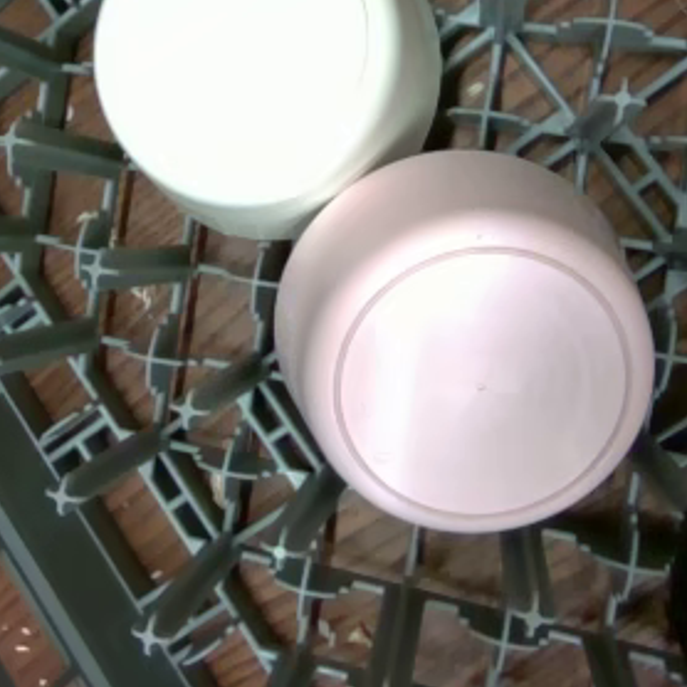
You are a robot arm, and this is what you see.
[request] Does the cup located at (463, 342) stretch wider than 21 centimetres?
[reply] nope
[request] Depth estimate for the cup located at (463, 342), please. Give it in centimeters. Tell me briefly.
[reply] About 21.7 centimetres from the camera.
